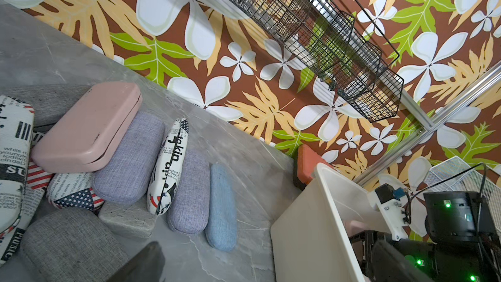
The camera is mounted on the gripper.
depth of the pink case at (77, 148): 24 centimetres
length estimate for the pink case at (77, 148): 16 centimetres
